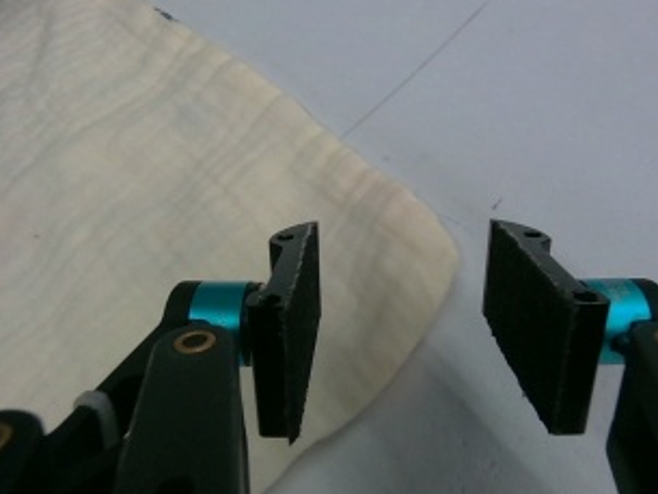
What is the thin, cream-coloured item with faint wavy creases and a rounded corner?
A piece of cloth
distance the cloth @ (x=115, y=201) and point (x=574, y=471)
(Unit: cm) Return JSON.
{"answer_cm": 15.9}
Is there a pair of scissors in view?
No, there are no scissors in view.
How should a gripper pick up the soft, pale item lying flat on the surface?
Pinch it gently near its edge and lift slowly so that it doesn't slip or bunch up.
Let me know the depth of point (x=26, y=177). (Unit: cm) Return JSON.
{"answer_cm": 18.2}
Any idea how far the spot @ (x=141, y=171) is from point (x=26, y=177) in cm? Return JSON.
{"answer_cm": 4.8}
